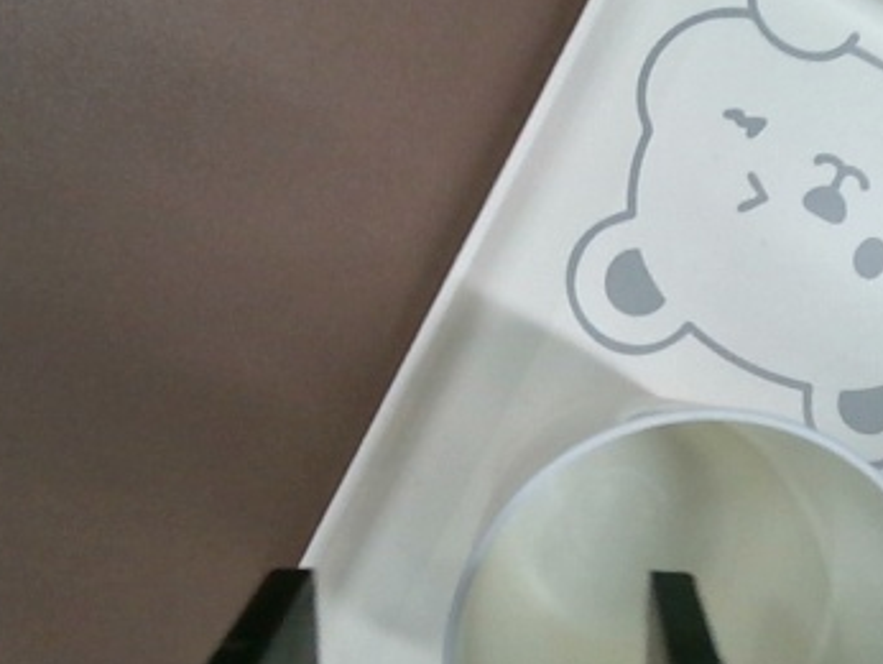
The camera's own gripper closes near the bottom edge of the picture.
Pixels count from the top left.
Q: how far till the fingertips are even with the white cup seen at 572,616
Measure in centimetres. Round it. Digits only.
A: 5
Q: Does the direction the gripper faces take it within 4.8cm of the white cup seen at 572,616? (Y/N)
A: Y.
